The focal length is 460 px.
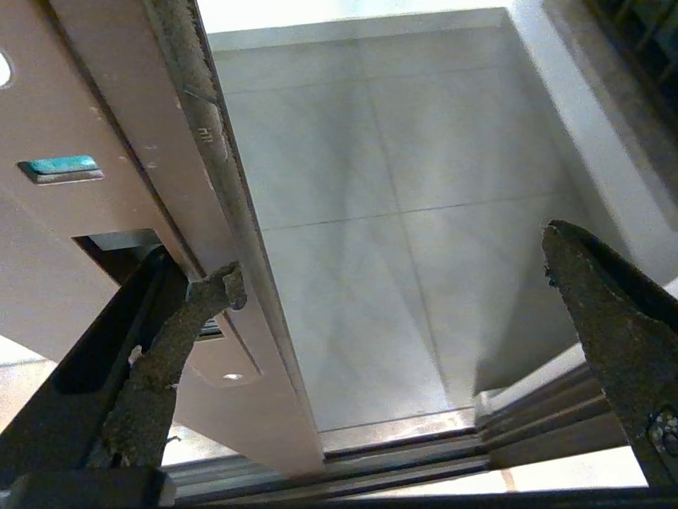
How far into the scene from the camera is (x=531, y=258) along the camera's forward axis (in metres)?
1.313

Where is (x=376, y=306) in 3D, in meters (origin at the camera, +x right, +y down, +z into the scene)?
(0.100, 0.145, 1.263)

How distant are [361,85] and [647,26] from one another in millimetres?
848

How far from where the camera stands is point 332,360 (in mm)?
1203

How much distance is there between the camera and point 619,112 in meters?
1.114

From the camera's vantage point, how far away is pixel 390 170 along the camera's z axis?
1452 millimetres

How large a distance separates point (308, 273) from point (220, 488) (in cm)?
58.9

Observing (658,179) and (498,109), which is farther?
(498,109)

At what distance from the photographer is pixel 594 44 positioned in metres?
1.203

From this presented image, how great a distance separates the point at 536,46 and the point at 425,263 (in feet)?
3.045

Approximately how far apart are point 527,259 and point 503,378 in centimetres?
36.2

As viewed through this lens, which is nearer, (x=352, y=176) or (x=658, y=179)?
(x=658, y=179)

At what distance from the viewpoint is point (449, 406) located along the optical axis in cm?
115.1

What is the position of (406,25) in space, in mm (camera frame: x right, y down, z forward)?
(252, -869, 1711)

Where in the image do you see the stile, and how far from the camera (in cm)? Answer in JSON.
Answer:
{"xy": [28, 212], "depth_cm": 17.7}

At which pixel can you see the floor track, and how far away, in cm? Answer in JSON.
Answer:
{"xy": [381, 467], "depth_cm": 106.0}

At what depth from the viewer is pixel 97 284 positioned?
0.730 feet

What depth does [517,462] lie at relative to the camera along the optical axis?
919 mm
